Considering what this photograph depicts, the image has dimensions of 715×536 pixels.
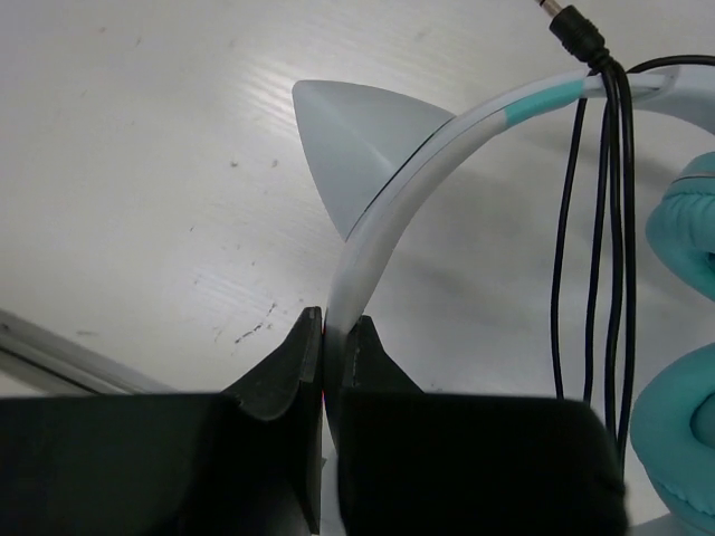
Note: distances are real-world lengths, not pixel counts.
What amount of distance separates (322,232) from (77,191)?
0.162 metres

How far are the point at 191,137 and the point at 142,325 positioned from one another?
0.130 meters

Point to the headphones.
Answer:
(387, 200)

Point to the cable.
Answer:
[597, 227]

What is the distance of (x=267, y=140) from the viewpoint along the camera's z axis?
26.3cm

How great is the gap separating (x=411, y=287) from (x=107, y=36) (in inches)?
9.34

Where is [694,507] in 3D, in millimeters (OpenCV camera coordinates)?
(110, 77, 142)

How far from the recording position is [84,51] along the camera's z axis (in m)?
0.263

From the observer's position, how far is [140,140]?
27.0cm

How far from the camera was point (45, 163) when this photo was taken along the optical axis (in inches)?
10.99

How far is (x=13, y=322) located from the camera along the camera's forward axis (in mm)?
313

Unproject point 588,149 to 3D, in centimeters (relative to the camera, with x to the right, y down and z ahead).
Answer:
(13.1, -7.0, 24.7)

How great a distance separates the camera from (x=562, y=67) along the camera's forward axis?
9.44 inches

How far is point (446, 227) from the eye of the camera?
0.866 ft

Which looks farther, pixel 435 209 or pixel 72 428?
pixel 435 209

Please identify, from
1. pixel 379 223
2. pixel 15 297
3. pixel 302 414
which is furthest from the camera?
pixel 15 297

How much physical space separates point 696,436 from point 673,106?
110 millimetres

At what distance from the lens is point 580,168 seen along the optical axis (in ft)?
0.818

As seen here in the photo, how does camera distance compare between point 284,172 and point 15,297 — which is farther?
point 15,297
